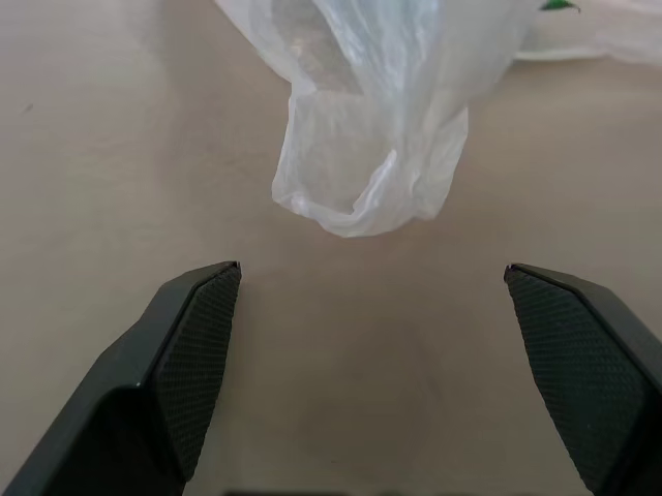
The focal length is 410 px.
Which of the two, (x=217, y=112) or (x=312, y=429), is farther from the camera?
(x=217, y=112)

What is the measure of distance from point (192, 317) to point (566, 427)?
7.1 centimetres

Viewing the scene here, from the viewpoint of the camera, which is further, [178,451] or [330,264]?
[330,264]

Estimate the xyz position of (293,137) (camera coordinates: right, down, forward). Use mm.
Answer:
(-9, -25, 94)

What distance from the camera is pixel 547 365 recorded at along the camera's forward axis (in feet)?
0.267

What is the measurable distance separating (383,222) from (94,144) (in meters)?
0.092

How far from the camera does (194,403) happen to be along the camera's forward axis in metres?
0.071

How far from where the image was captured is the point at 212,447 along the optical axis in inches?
3.00

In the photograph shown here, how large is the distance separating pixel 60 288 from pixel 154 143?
0.052 m

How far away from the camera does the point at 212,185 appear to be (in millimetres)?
119

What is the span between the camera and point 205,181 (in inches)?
4.72

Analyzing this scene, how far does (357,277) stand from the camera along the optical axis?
10.4cm

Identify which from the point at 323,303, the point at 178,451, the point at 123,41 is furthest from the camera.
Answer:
the point at 123,41

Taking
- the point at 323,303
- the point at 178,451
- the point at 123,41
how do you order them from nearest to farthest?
1. the point at 178,451
2. the point at 323,303
3. the point at 123,41

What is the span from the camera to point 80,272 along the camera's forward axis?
0.320 feet

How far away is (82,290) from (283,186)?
5.6cm

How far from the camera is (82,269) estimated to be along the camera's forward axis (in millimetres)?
98

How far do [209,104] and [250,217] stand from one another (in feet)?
0.159

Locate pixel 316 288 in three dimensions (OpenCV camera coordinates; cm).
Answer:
(-0.4, 1.0, 10.4)

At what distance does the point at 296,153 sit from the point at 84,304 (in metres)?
0.059

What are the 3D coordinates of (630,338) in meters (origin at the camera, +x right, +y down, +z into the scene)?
(0.047, 0.014, 0.064)

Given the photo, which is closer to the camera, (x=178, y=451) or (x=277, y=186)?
(x=178, y=451)

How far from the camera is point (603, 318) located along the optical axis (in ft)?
0.223
